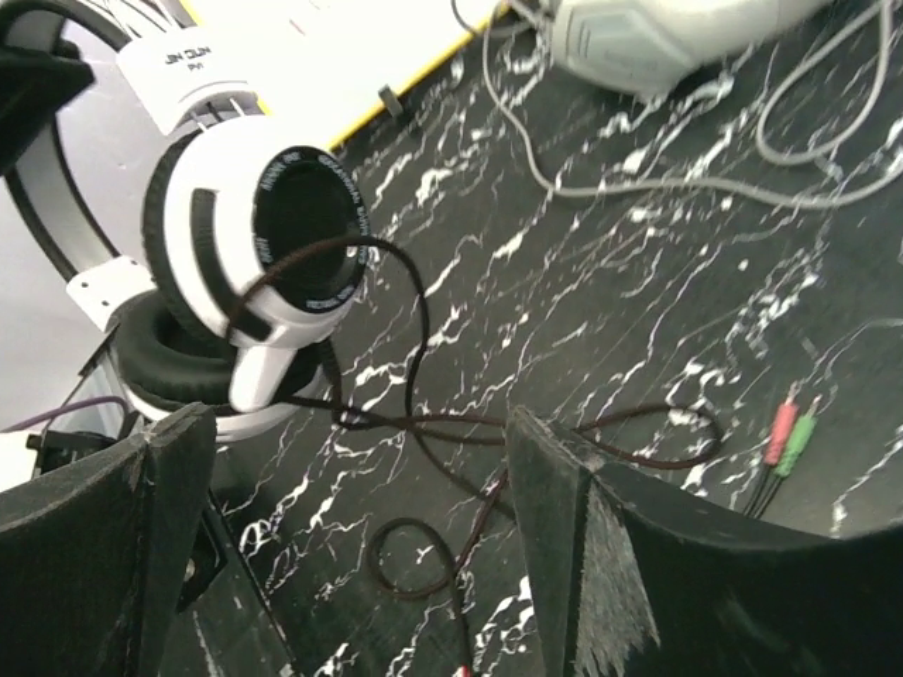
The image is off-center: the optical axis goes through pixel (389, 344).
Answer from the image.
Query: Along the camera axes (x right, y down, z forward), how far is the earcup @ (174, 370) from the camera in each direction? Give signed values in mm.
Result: (-94, 11, 267)
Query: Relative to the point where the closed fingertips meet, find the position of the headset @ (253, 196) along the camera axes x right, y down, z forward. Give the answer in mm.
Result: (-41, -71, 73)
